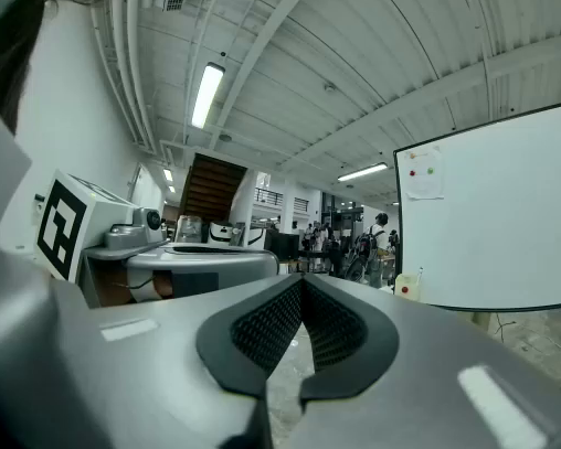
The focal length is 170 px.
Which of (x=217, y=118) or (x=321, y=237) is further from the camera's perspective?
(x=321, y=237)

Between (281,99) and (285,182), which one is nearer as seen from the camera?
(281,99)

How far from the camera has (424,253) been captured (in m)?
0.599

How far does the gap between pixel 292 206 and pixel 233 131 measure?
72.32 inches

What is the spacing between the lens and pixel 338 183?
364.4 centimetres

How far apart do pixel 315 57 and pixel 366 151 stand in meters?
1.876

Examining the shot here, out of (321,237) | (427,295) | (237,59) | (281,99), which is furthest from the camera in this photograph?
(321,237)

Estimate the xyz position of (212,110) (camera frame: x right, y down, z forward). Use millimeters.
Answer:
(-918, -1399, 1792)

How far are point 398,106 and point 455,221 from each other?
1.588 metres

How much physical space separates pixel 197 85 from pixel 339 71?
4.955 ft

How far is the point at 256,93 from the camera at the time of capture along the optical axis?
1575mm

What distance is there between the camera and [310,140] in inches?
95.91

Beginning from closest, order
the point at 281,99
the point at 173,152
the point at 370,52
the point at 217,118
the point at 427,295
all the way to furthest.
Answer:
the point at 427,295 < the point at 370,52 < the point at 281,99 < the point at 217,118 < the point at 173,152

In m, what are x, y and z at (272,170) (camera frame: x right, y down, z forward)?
(-0.188, -1.104, 3.322)

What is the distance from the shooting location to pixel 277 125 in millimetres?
2129

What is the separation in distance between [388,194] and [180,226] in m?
5.151

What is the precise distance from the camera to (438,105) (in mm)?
1067

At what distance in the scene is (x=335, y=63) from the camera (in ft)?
3.413

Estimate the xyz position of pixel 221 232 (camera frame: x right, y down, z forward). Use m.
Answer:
(-1.228, 0.175, 3.481)

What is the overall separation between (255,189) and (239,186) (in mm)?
680

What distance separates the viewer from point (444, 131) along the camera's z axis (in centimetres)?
141.7

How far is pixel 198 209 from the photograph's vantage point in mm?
3717

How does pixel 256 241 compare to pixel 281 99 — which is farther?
pixel 256 241
